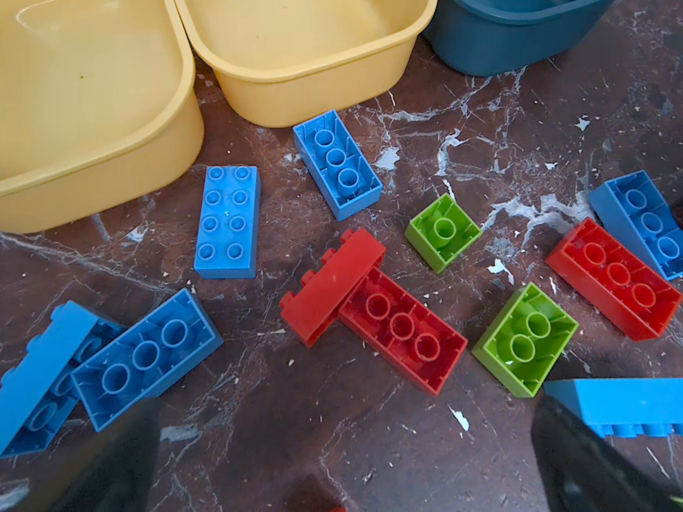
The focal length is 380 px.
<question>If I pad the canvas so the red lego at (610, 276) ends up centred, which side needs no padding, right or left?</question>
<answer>Left</answer>
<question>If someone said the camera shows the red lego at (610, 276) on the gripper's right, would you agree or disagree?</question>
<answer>Agree</answer>
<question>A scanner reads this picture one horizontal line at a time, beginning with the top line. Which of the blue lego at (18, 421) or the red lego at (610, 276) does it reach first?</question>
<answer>The red lego</answer>
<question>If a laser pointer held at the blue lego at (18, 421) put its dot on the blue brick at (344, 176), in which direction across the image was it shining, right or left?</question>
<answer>Right</answer>
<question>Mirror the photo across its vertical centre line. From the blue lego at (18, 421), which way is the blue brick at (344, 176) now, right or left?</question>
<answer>Left</answer>
